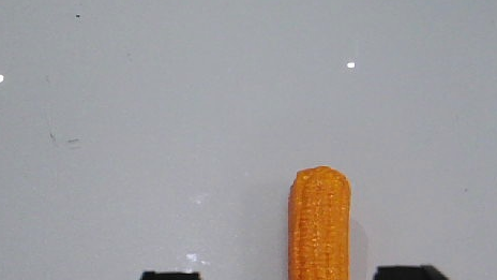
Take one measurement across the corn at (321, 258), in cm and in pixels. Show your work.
Physical size: about 3.9 cm
Endpoints: (289, 258), (348, 259)
Size in pixels = sqrt((348 - 289)^2 + (259 - 258)^2) = 59 px
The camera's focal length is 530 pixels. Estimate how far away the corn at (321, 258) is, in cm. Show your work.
Distance from the camera = focal length * physical size / size in pixels = 530 * 3.9 / 59 = 35.0 cm
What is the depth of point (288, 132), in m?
0.480
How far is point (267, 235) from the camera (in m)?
0.406
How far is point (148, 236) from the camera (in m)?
0.410
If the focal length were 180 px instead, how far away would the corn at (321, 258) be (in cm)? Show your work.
Distance from the camera = focal length * physical size / size in pixels = 180 * 3.9 / 59 = 11.9 cm
